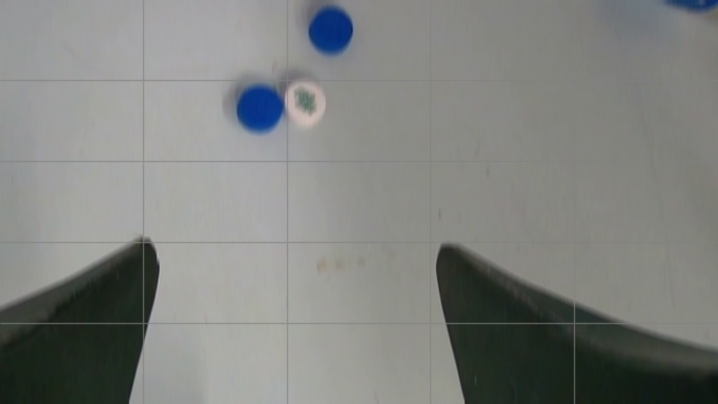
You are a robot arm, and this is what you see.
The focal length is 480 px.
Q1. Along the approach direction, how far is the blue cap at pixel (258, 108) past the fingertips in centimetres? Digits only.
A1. 17.0

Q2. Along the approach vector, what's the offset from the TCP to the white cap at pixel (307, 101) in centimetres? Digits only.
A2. 17.6

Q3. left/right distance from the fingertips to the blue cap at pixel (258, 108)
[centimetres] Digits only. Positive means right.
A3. -2.5

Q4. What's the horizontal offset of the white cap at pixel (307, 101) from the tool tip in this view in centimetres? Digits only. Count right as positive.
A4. +0.7

